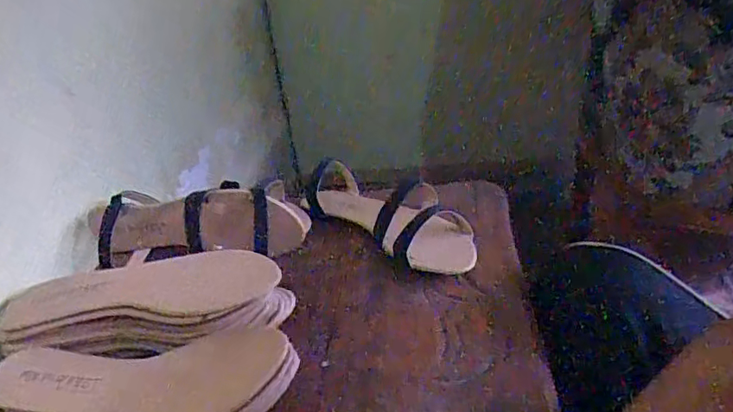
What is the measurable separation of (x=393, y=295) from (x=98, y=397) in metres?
0.24

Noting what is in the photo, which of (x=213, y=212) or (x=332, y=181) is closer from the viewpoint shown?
(x=213, y=212)

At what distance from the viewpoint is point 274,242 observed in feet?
1.76

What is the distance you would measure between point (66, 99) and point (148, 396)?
0.35m

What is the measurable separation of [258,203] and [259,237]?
0.124 ft

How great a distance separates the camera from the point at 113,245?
545 millimetres

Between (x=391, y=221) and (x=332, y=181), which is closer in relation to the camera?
(x=391, y=221)

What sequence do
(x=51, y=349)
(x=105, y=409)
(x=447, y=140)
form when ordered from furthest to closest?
(x=447, y=140) → (x=51, y=349) → (x=105, y=409)

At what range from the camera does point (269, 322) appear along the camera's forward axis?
1.411 feet

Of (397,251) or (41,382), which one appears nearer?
(41,382)

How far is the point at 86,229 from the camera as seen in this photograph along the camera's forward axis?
0.57m

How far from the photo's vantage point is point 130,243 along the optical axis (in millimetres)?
549

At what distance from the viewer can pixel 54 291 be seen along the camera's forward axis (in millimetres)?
443

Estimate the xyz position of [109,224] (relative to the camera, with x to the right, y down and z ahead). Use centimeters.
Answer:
(-26.3, 1.9, 54.1)

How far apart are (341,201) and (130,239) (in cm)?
22.6

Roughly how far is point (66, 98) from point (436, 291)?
0.43 metres

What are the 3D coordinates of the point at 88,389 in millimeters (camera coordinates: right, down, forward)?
(-202, 133, 386)

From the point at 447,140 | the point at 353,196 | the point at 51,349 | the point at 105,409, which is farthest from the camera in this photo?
the point at 353,196

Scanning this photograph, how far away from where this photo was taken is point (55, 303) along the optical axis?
0.43 m

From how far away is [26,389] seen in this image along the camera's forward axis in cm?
38.7

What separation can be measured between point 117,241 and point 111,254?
0.01 m

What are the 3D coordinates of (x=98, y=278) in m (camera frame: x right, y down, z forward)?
(-0.227, 0.061, 0.449)

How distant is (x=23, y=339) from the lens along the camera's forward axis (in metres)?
0.42
